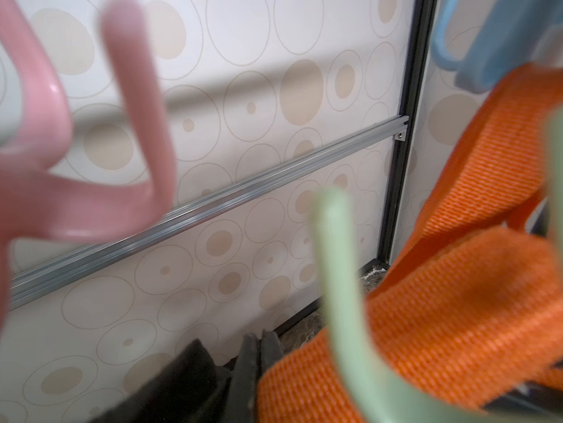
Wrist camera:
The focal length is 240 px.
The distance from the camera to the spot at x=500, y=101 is 4.2 in.
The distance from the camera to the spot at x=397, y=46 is 22.1 in.
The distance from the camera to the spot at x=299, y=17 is 15.5 in.
